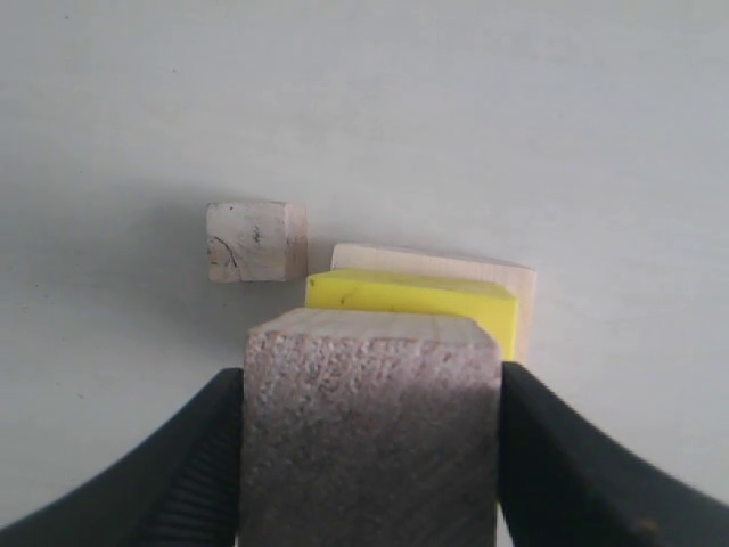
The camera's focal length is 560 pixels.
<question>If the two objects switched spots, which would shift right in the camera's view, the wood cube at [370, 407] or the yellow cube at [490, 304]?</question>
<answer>The wood cube.</answer>
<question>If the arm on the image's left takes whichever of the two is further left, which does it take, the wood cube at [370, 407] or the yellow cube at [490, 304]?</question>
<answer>The wood cube.</answer>
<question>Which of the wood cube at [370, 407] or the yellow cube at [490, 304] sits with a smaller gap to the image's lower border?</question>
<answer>The wood cube.</answer>
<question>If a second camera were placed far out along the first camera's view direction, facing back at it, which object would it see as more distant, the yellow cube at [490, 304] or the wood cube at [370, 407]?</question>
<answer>The wood cube.</answer>
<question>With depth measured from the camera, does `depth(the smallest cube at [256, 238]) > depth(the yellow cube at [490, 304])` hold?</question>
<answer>Yes.</answer>
